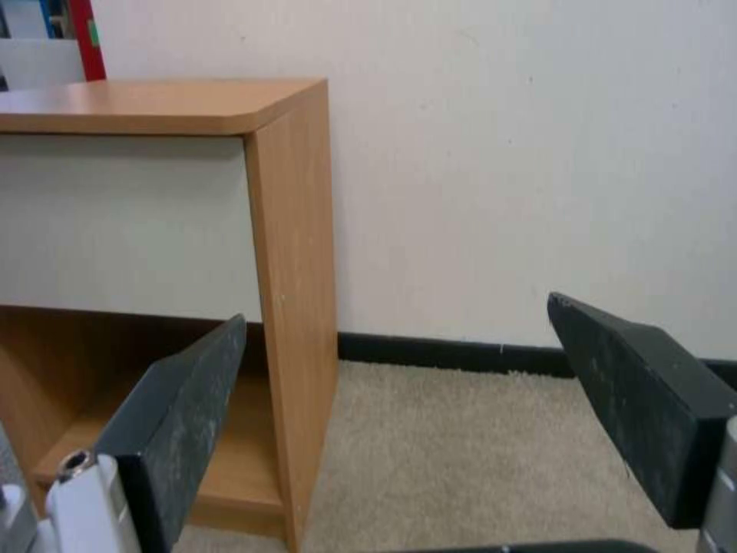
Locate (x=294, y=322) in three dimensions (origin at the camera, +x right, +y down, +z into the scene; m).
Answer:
(-0.098, 0.042, 0.478)

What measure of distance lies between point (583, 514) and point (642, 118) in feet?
1.68

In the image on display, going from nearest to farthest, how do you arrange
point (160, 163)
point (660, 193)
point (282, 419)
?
point (160, 163), point (282, 419), point (660, 193)

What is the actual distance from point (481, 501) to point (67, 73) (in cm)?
118.3

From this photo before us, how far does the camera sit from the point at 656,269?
0.74 meters

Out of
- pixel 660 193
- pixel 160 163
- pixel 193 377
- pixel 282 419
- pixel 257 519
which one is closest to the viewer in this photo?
pixel 193 377

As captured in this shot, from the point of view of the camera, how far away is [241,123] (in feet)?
1.07

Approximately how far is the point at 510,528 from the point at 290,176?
50.4cm

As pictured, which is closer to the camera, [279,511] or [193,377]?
[193,377]

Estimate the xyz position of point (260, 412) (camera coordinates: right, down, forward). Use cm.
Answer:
(-18.6, 17.0, 62.9)

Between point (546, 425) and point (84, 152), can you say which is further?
point (546, 425)

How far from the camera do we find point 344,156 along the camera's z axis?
27.90 inches

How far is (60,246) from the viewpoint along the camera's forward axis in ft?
1.33

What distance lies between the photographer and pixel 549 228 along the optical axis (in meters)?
0.73

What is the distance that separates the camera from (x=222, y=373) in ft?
0.36

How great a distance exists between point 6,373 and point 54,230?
216mm

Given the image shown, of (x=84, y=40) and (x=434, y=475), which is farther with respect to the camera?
(x=84, y=40)

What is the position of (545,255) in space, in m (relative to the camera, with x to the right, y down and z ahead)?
(0.348, -0.034, 0.751)

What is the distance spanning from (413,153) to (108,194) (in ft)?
1.60

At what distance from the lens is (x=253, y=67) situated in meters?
0.67

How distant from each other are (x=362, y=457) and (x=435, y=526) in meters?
0.15

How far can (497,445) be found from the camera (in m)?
0.69

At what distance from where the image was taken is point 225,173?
35.6cm
